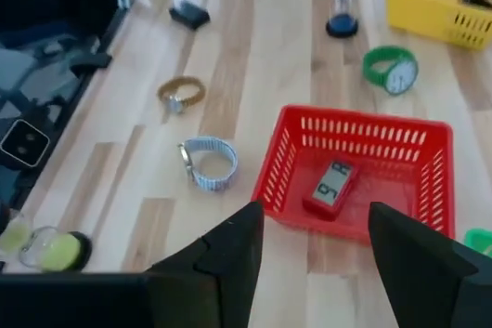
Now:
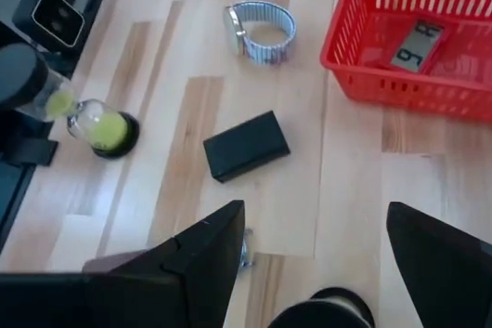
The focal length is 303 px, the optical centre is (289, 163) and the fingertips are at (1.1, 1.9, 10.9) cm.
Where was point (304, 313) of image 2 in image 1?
out of view
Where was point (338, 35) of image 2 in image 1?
[269, 173]
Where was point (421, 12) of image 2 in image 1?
[337, 151]
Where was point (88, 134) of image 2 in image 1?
[41, 262]
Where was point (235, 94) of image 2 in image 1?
[183, 216]
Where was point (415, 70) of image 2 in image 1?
[331, 203]
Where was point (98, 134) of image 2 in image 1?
[51, 260]
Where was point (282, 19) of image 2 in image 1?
[226, 152]
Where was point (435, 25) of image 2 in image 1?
[347, 163]
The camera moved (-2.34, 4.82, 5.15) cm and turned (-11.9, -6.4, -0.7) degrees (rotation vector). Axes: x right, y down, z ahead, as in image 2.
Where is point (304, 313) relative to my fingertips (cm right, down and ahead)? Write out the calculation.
In image 1: out of view, so can't triangulate
Depth by eye ~ 14.7 cm
Right of the camera = (x - centre x) * depth / focal length = (304 - 289) * 14.7 / 303 = 0.7 cm
Down from the camera = (y - centre y) * depth / focal length = (313 - 163) * 14.7 / 303 = 7.3 cm
Offset = (right, down, depth) - fingertips = (0.7, 7.3, 14.7) - (1.1, 1.9, 10.9) = (-0.4, 5.4, 3.8) cm
Is that point where the fingertips would close? no
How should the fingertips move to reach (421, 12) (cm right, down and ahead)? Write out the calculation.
In image 1: (337, 151)
Lens distortion: small
Corrected for the turn = (337, 151) rotated by (11.9, 6.4, 0.7) degrees = (375, 86)
Parallax in y = 86 - 12 = 74 px
Pixels from centre = 86 - 163 = -77 px
Depth = (focal length * move down - pixels from centre * move ahead) / parallax = (303 * 4.82 - (-77) * 5.15) / 74 = (1460.46 - (-396.55)) / 74 = 1857.01 / 74 = 25.1 cm
Right of the camera ~ 11.1 cm
Down from the camera ~ -12.6 cm
Offset = (right, down, depth) - fingertips = (11.1, -12.6, 25.1) - (1.1, 1.9, 10.9) = (10.0, -14.5, 14.2) cm
Is that point where the fingertips would close? no
